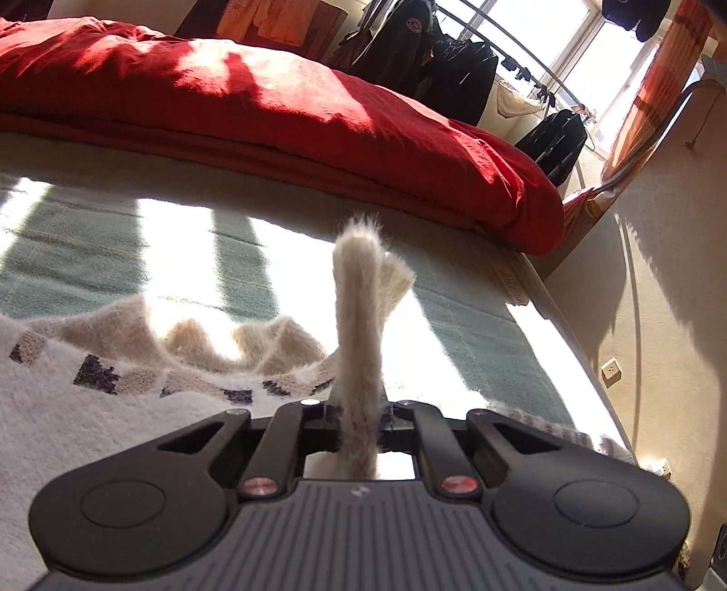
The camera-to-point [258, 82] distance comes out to 425 mm.
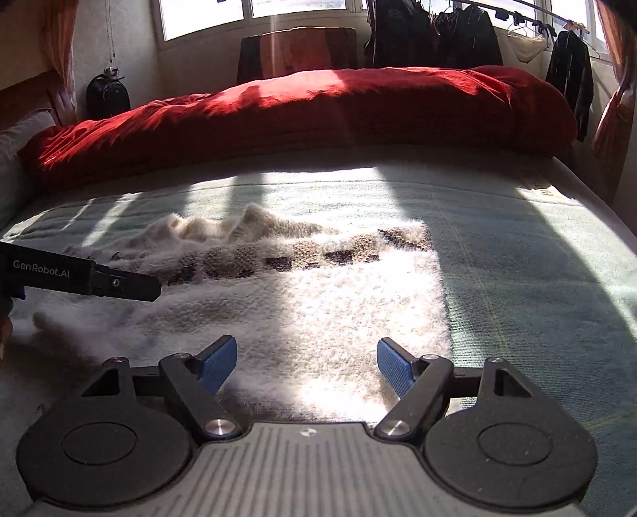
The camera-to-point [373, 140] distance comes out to 545 mm.
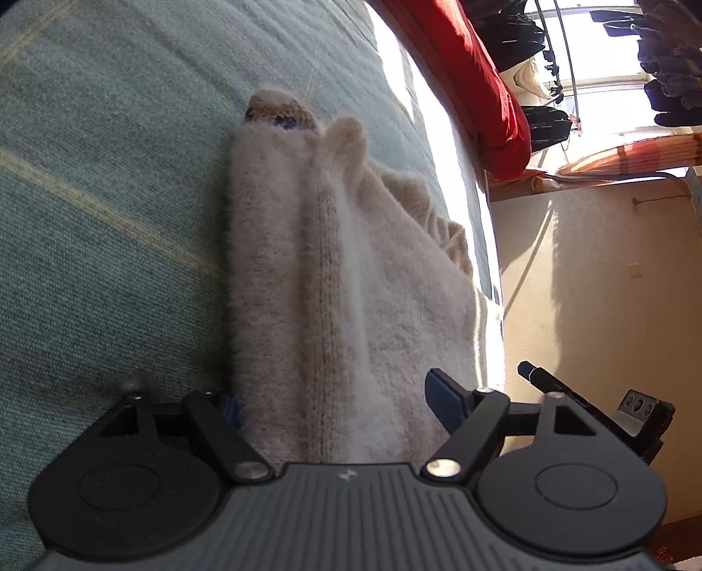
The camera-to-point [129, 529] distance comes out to 37 mm.
